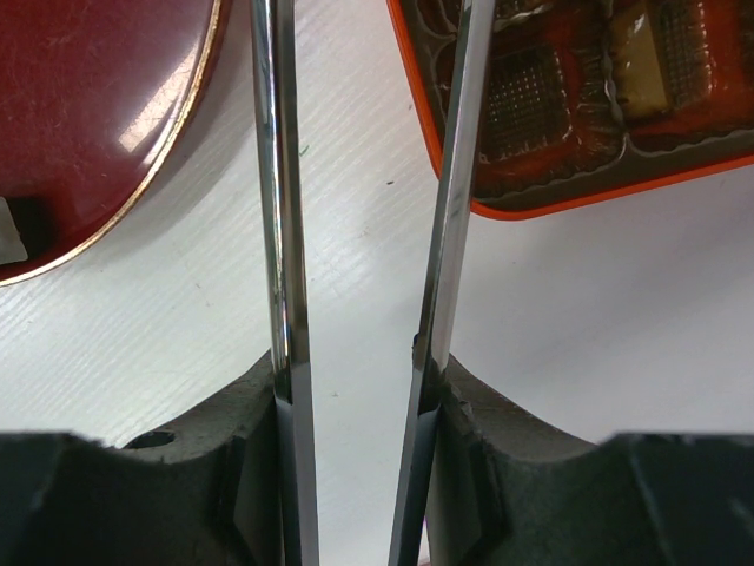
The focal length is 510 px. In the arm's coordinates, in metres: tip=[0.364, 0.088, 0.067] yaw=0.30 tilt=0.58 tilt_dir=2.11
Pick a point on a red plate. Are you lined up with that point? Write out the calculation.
Red plate: pixel (48, 87)
Where the gripper would land: (382, 279)
Error right in the picture: about -0.133 m
Error up in the picture: about 0.074 m
Picture right, in the arm's axes = (cos(yaw), sin(yaw)) = (cos(0.30), sin(0.30)) = (0.955, 0.296)
Picture up, in the arm's axes = (-sin(yaw), cos(yaw)) = (-0.296, 0.955)
Move = error right * picture right + error up * picture up = -0.133 * (0.955, 0.296) + 0.074 * (-0.296, 0.955) = (-0.149, 0.031) m
Goal = tip + move = (0.364, 0.088) + (-0.149, 0.031) = (0.215, 0.119) m
Distance to move = sqrt((-0.149)^2 + 0.031^2) = 0.152 m
Lined up (within 0.02 m)? 0.152 >= 0.02, so no
